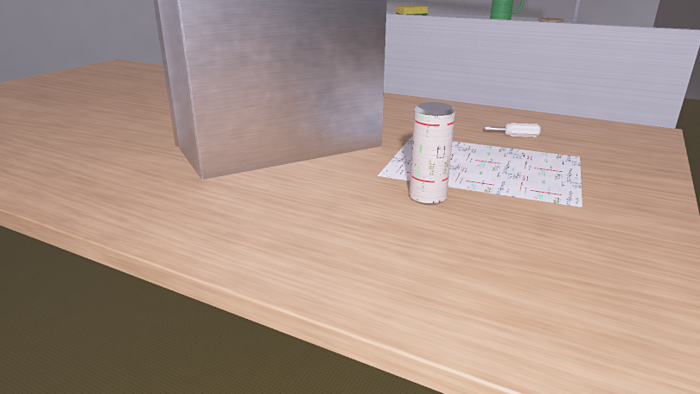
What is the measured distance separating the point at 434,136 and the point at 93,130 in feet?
2.338

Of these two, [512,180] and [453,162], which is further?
[453,162]

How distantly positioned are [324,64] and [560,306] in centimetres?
50.8

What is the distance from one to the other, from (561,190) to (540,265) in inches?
8.89

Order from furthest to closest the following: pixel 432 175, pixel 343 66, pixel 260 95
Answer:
pixel 343 66 → pixel 260 95 → pixel 432 175

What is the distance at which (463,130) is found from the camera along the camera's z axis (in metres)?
1.014

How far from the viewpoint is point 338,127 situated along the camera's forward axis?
0.870 m

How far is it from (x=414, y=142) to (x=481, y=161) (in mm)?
223

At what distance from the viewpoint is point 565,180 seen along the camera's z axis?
793mm

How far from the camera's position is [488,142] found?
94.9cm

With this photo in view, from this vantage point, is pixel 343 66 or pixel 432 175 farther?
pixel 343 66

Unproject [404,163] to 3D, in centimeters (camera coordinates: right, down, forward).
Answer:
(9.0, -5.6, 85.2)

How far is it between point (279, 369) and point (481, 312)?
119.6 centimetres

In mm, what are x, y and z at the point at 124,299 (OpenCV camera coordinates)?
(-840, 380, 1874)

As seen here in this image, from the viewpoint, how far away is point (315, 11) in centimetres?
77.4

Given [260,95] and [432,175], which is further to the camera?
[260,95]

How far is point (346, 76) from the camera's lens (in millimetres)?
841

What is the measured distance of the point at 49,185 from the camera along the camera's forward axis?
2.509ft

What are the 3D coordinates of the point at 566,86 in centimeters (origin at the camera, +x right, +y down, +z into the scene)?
(54.6, -27.8, 129.9)

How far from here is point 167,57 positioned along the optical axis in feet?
2.738

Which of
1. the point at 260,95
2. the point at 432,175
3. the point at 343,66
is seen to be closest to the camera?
the point at 432,175

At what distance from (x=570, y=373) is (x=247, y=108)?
56.6 centimetres

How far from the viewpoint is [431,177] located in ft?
2.262
